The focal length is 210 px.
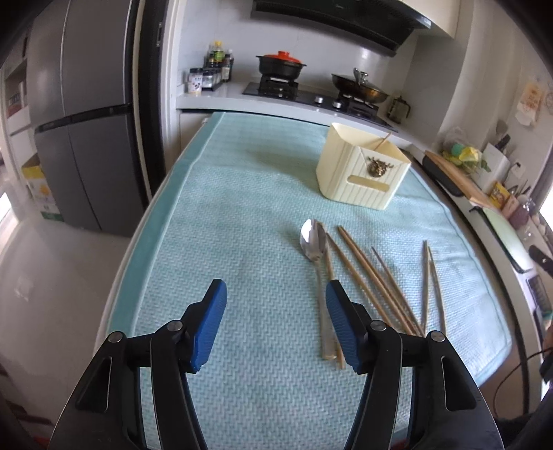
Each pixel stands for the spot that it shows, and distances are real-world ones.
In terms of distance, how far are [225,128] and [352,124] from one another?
0.500 metres

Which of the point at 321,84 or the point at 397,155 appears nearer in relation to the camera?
the point at 397,155

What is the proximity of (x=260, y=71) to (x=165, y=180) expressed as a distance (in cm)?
80.2

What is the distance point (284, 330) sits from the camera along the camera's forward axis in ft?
0.727

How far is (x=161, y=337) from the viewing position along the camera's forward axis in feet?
0.216

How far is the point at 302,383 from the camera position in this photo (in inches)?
7.05

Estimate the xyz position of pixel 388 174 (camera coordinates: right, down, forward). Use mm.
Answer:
(216, -103, 357)

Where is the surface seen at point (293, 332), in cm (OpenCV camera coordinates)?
(2.1, 11.6, 22.1)

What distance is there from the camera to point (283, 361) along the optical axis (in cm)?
19.5

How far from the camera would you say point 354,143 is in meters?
0.434

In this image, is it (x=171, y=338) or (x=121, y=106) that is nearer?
(x=171, y=338)

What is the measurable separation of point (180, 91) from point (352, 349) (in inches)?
35.89

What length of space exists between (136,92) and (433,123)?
55.59 inches

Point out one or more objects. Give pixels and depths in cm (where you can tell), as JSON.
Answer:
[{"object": "fridge", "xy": [80, 114]}, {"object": "metal spoon", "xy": [313, 242], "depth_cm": 30.5}, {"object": "cream utensil holder", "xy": [363, 173], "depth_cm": 36.0}, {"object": "teal mat", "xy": [242, 222], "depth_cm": 32.8}]

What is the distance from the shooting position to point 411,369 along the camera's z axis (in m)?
0.190

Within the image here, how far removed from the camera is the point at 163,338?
66 millimetres

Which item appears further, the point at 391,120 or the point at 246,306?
the point at 391,120

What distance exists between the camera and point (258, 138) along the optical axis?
0.564 metres
